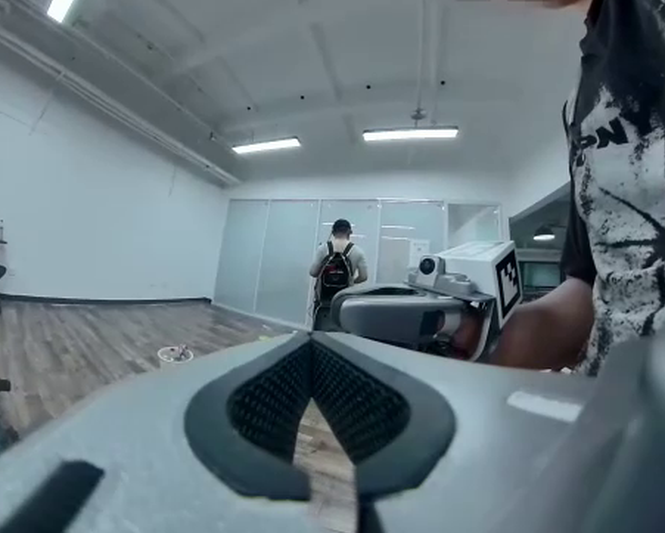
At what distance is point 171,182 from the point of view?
3353mm

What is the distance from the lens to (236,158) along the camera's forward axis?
14.489 ft

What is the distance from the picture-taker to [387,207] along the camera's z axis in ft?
12.608

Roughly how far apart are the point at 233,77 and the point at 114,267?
3651 mm

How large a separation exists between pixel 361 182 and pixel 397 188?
2.155 feet

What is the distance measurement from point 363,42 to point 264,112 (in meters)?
2.152

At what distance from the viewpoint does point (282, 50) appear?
211.6 centimetres

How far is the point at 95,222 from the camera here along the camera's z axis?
2.199 meters

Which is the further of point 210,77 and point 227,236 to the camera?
point 227,236

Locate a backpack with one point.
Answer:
(339, 270)

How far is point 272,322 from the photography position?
13.748 feet

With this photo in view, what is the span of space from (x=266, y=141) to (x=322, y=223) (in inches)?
70.33

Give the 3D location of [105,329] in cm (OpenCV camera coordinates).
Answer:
(-256.2, 87.3, 184.3)

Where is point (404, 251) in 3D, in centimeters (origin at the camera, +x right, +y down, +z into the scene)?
(122.0, -22.8, 374.5)

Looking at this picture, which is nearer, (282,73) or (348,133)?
(282,73)

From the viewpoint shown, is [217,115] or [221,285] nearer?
[217,115]

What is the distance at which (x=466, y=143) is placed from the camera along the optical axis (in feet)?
11.300

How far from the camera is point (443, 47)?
190.8 centimetres
